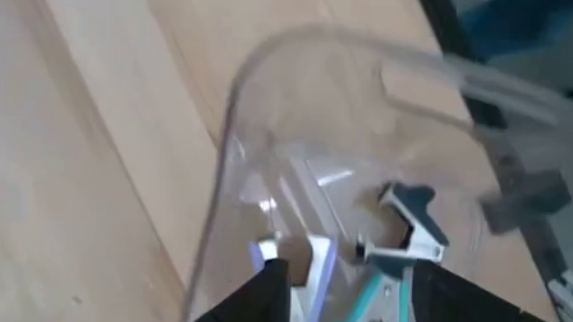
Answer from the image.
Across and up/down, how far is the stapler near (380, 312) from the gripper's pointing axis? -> right 0.024 m, down 0.074 m
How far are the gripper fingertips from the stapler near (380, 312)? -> 0.124 m
